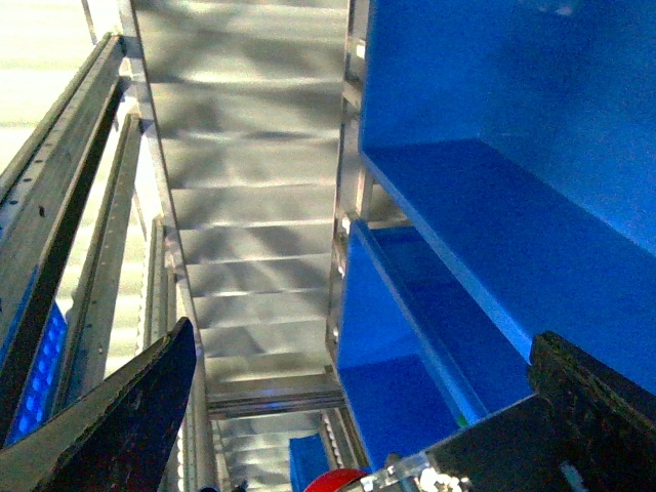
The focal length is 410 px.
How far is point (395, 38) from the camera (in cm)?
42.9
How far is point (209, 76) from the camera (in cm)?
95.2
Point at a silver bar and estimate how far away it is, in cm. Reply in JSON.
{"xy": [94, 302], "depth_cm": 48.0}
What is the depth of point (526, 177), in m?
0.460
